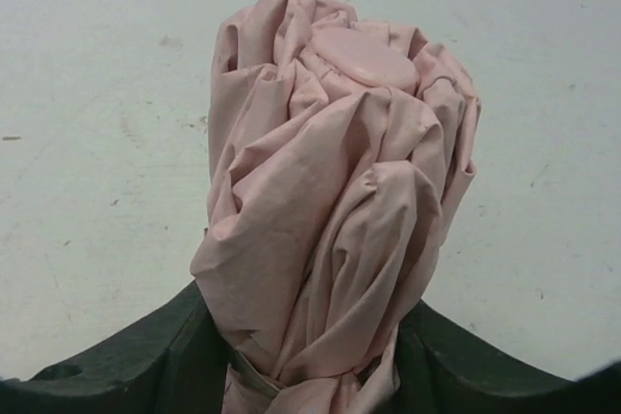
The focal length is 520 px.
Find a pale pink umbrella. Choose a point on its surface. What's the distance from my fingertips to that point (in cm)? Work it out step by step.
Where the fingertips would meet: pixel (300, 277), depth ≈ 14.9 cm
Pale pink umbrella: pixel (345, 105), depth ≈ 8.9 cm
Ahead = object depth - fingertip depth = 8.9 - 14.9 = -6.0 cm
Right of the fingertips ≈ 0.9 cm
Down from the fingertips ≈ -3.7 cm
Straight-line distance = √(ahead² + right² + down²) = √((-6.0)² + 0.9² + (-3.7)²) = 7.1 cm
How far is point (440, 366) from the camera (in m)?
0.08
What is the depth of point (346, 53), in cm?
10.5
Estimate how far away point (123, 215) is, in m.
0.29
